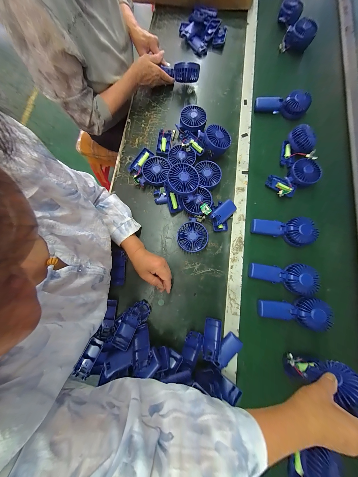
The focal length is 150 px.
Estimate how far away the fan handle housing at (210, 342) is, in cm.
39.8
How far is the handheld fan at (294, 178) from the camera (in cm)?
50.8
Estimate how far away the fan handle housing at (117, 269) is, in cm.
44.7
